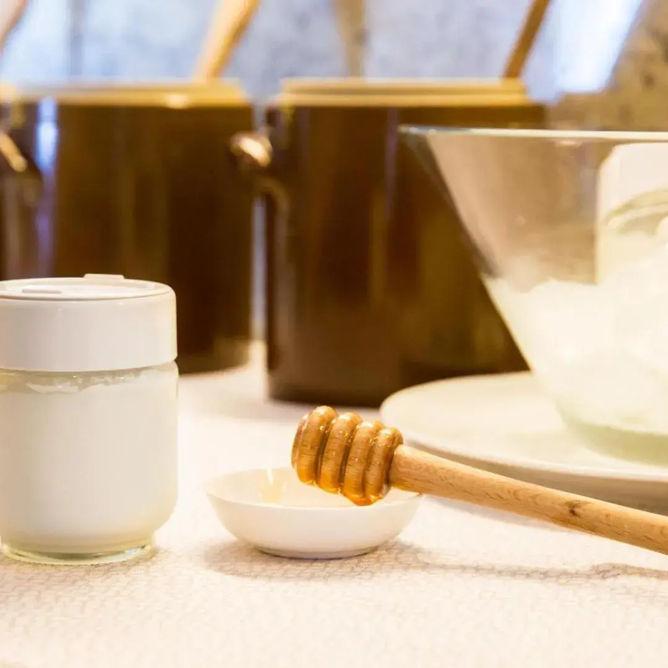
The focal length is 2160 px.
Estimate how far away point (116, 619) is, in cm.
65.8
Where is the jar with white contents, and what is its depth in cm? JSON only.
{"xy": [75, 415], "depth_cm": 69.6}
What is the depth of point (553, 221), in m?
0.849
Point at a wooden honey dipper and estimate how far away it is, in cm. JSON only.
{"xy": [418, 470], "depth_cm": 73.7}
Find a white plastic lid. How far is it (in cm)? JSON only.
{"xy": [73, 324], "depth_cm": 68.5}
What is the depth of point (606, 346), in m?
0.829
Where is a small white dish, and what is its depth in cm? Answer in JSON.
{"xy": [304, 516], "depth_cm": 71.1}
